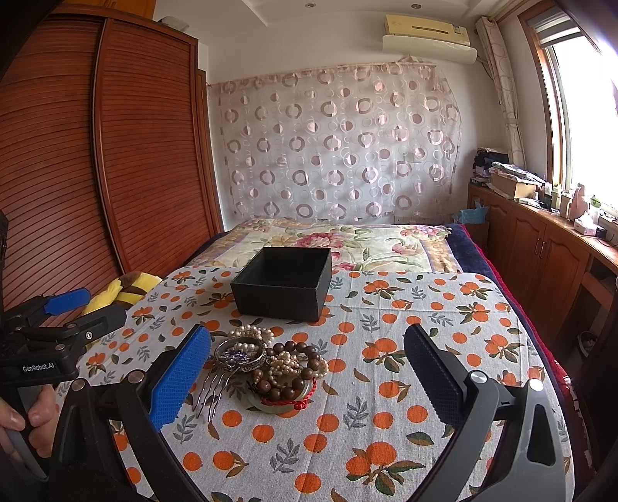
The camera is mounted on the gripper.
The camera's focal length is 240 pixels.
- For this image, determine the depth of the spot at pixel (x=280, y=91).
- Around 179.7 centimeters.
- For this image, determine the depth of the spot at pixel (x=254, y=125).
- Around 198.3 centimeters.
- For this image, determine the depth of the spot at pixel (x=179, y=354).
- Around 8.2 centimeters.
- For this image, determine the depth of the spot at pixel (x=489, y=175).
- Around 148.6 centimeters.
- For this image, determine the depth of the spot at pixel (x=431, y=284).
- Around 37.2 centimeters.
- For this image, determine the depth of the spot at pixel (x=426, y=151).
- Around 176.5 centimeters.
